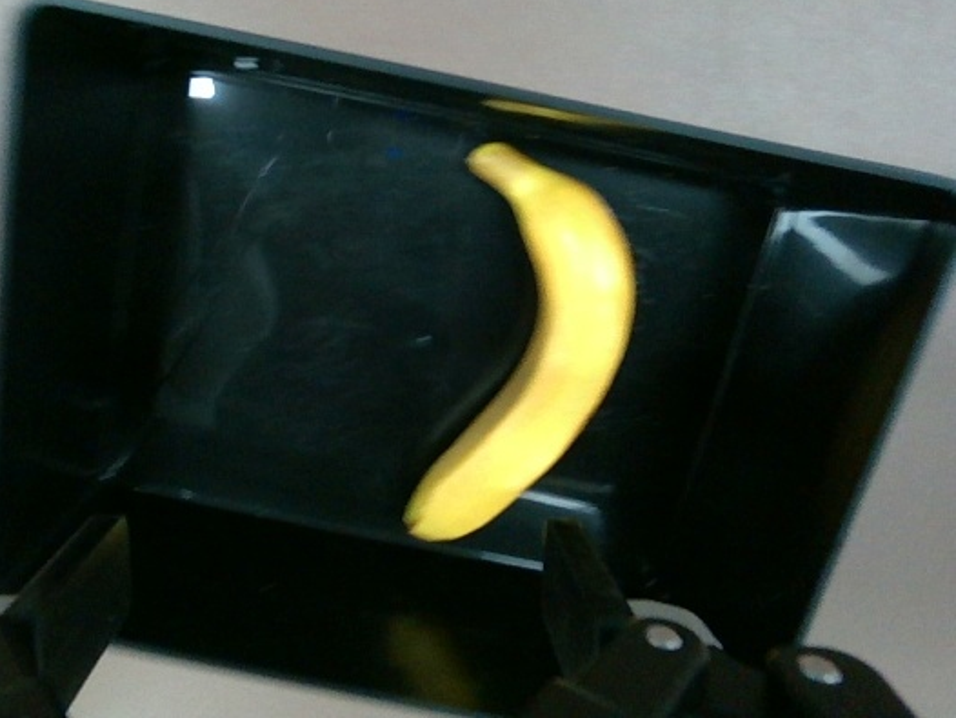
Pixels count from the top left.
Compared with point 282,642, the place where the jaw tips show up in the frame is higher.
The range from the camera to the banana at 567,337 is 0.301m.
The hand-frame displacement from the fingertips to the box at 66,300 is 0.121m to the left, 0.046m up and 0.133m forward.
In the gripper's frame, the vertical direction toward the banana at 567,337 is up.
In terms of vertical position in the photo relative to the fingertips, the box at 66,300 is further up.
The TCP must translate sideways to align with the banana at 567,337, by 0.090m to the right.
